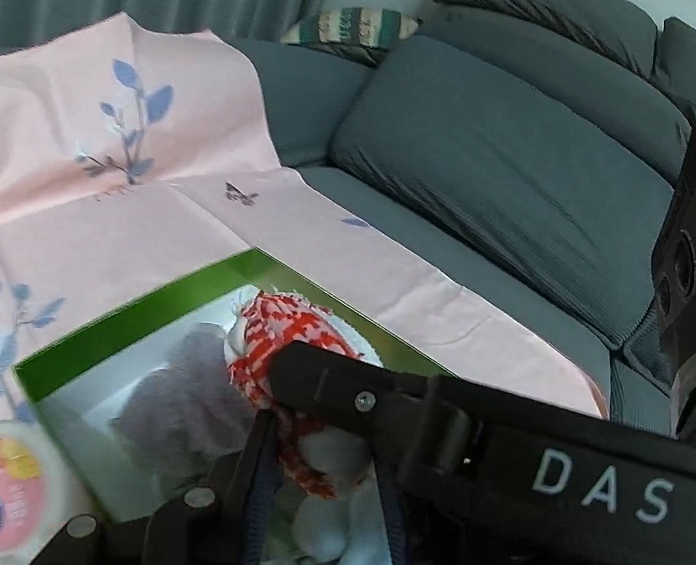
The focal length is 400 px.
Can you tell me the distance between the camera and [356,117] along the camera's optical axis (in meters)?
0.761

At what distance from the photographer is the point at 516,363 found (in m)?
0.435

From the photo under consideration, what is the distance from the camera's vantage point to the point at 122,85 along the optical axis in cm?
42.3

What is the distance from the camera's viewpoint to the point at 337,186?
71.2 cm

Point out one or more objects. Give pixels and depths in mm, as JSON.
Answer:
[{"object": "green-rimmed white box", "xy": [174, 294], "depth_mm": 252}, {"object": "pink floral sheet", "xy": [4, 190], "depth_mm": 349}, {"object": "grey sofa", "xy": [493, 157], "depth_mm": 645}, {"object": "red-and-white patterned cloth", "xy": [287, 333], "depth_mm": 120}]

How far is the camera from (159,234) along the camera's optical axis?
1.317 feet

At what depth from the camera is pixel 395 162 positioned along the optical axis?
0.707m

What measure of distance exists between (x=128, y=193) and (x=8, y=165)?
0.176 m

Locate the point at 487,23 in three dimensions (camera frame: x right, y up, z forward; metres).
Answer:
(0.321, 0.601, 0.732)

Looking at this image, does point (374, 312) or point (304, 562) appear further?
point (374, 312)

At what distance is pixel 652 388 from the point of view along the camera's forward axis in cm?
57.1

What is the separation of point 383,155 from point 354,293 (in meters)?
0.381

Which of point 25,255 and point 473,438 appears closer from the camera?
point 473,438

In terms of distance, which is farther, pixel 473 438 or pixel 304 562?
pixel 304 562

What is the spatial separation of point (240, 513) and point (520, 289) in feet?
2.081

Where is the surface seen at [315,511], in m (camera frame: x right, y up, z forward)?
(-0.013, -0.098, 0.151)

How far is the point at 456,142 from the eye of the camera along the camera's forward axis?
2.196ft

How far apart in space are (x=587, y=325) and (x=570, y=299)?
6.3 centimetres
